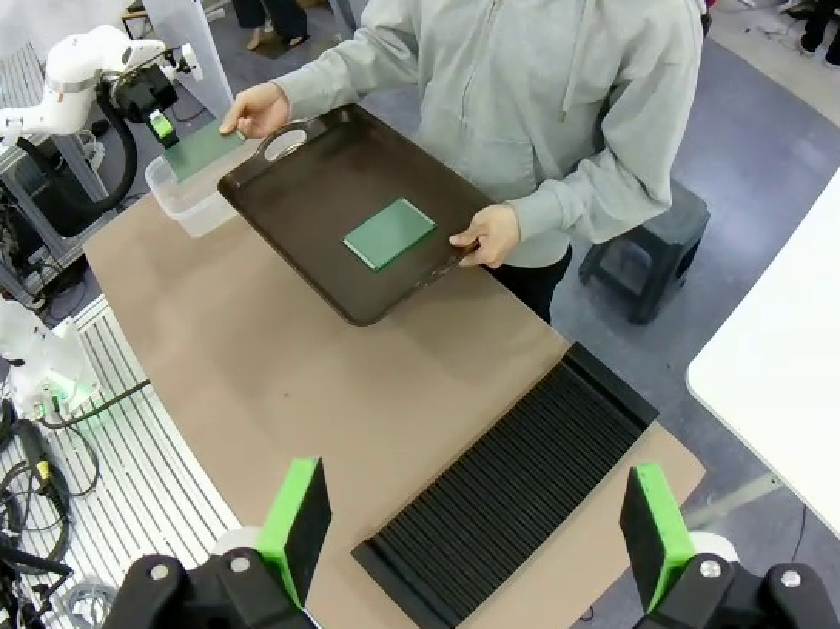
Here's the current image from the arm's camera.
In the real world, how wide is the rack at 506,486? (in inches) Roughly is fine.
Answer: approx. 7 inches
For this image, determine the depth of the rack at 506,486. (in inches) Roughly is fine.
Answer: approx. 31 inches
